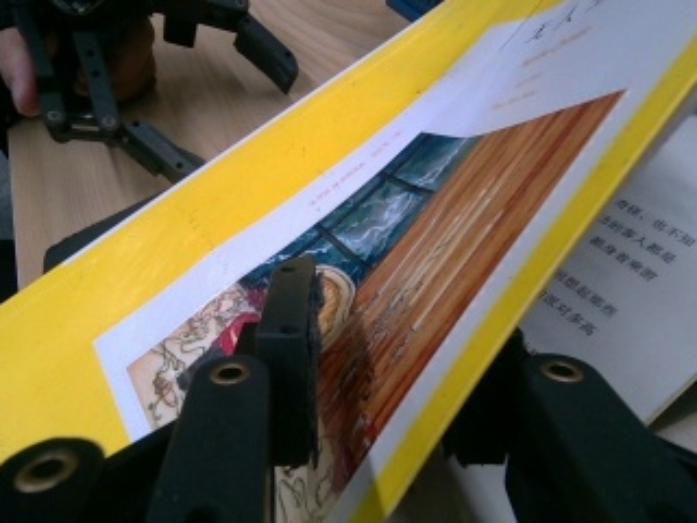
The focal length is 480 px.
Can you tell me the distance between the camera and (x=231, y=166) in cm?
16.3

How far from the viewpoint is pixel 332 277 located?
0.420ft

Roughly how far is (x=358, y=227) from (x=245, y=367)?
0.239 ft

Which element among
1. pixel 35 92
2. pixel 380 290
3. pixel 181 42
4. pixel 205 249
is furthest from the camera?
pixel 181 42

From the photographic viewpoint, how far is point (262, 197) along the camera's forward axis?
0.15 metres

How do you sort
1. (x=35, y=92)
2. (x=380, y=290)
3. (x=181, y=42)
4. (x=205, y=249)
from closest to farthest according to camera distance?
(x=380, y=290), (x=205, y=249), (x=35, y=92), (x=181, y=42)

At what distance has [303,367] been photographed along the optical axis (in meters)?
0.07

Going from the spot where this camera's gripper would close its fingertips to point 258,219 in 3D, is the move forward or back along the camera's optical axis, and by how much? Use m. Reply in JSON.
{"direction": "forward", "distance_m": 0.033}

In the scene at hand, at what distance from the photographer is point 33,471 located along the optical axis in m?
0.05

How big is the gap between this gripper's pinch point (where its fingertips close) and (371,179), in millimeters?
44

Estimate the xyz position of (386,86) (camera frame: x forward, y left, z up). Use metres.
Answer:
(0.166, -0.013, 0.061)

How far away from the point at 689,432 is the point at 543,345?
0.04 metres

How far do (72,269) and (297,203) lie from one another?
0.252ft

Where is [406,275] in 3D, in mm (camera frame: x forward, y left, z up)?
(113, -14, -3)

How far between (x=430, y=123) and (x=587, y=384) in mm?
104

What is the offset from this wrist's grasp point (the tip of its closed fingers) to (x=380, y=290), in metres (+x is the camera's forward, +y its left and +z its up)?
(0.004, -0.003, -0.001)

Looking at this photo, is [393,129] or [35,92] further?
[35,92]

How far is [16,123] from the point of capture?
321 mm

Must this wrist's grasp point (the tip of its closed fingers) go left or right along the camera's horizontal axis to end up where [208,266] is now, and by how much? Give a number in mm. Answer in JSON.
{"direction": "left", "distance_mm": 46}

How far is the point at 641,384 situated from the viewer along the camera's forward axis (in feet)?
0.44

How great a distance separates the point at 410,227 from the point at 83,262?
106mm

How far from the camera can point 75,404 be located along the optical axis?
123mm

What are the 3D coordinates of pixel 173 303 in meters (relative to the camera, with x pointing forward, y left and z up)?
(0.134, 0.051, -0.012)

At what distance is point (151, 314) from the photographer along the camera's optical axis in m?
0.13

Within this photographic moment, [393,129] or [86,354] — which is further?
[393,129]

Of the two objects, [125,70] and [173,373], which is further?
[125,70]

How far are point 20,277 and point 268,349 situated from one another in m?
0.22
